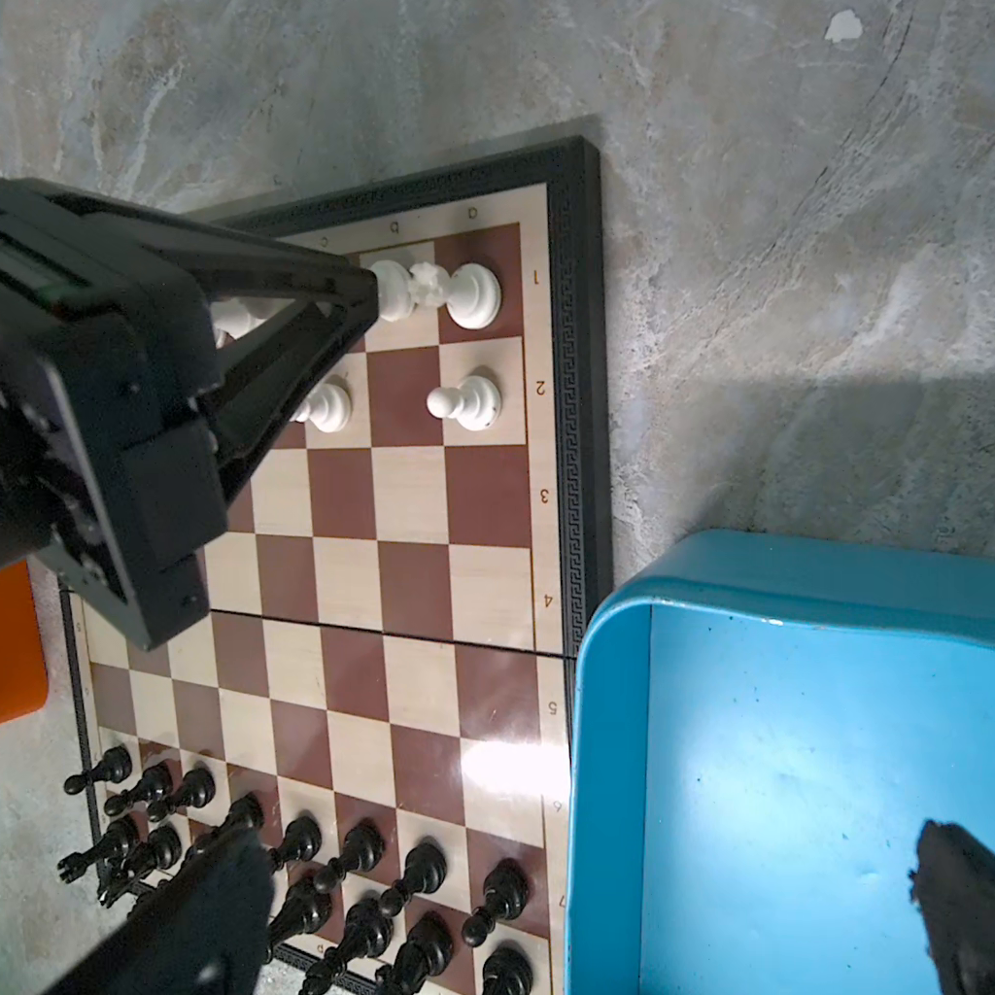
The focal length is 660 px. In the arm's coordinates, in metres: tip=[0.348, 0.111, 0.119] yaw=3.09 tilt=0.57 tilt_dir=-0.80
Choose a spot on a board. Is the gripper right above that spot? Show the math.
Board: pixel (364, 689)
Where the gripper would land: (741, 639)
Error right in the picture ≈ -0.137 m
Error up in the picture ≈ -0.032 m
Picture right, in the arm's axes = (cos(yaw), sin(yaw)) = (cos(3.09), sin(3.09)) = (-0.999, 0.052)
Picture up, in the arm's axes = (-sin(yaw), cos(yaw)) = (-0.052, -0.999)
Move = error right * picture right + error up * picture up = -0.137 * (-0.999, 0.052) + (-0.032) * (-0.052, -0.999) = (0.139, 0.025) m
Target = tip + move = (0.348, 0.111) + (0.139, 0.025) = (0.487, 0.136) m
Distance to move = sqrt(0.139^2 + 0.025^2) = 0.141 m
Lined up (within 0.02 m)? 0.141 >= 0.02, so no
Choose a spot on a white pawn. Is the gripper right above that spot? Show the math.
White pawn: pixel (468, 402)
Where the gripper would land: (741, 639)
Error right in the picture ≈ -0.078 m
Error up in the picture ≈ 0.065 m
Picture right, in the arm's axes = (cos(yaw), sin(yaw)) = (cos(3.09), sin(3.09)) = (-0.999, 0.052)
Picture up, in the arm's axes = (-sin(yaw), cos(yaw)) = (-0.052, -0.999)
Move = error right * picture right + error up * picture up = -0.078 * (-0.999, 0.052) + 0.065 * (-0.052, -0.999) = (0.075, -0.069) m
Target = tip + move = (0.348, 0.111) + (0.075, -0.069) = (0.423, 0.042) m
Distance to move = sqrt(0.075^2 + (-0.069)^2) = 0.102 m
Lined up (within 0.02 m)? 0.102 >= 0.02, so no
